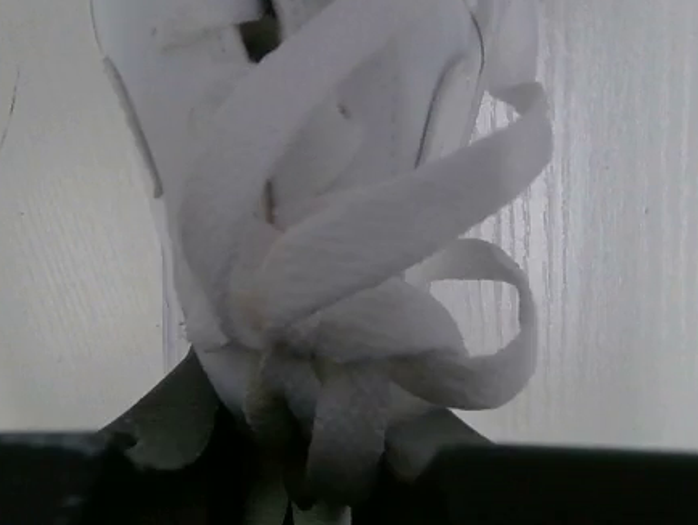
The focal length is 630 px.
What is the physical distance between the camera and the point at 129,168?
0.600ft

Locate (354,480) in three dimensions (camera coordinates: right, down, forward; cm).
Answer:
(0.1, 2.8, 8.2)

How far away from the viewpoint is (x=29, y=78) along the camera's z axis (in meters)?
0.173

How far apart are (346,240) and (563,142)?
0.114 metres

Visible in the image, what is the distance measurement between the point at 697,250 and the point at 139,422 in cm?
17.2

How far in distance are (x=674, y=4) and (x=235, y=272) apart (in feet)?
0.472

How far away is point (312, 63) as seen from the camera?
95 millimetres

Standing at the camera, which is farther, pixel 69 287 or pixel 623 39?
pixel 69 287

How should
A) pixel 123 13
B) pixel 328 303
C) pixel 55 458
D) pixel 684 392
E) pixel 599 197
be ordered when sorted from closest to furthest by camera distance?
1. pixel 55 458
2. pixel 328 303
3. pixel 123 13
4. pixel 599 197
5. pixel 684 392

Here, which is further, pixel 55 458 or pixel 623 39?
pixel 623 39

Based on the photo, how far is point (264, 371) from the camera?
0.285 feet

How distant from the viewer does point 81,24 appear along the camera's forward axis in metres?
0.167

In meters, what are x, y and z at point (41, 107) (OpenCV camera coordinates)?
(-0.089, -0.045, 0.176)

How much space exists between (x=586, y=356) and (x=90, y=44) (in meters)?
0.177

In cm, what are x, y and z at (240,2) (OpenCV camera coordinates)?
(-1.9, -4.4, 10.5)

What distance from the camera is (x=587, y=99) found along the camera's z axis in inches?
6.87

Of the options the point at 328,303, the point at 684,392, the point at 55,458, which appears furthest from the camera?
the point at 684,392

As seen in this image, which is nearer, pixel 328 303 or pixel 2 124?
pixel 328 303

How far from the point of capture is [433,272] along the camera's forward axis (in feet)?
0.628

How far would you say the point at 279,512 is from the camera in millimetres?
98

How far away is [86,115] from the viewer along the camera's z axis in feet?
0.581

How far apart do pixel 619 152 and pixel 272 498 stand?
5.45 inches

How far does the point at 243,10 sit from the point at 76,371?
15.2 cm
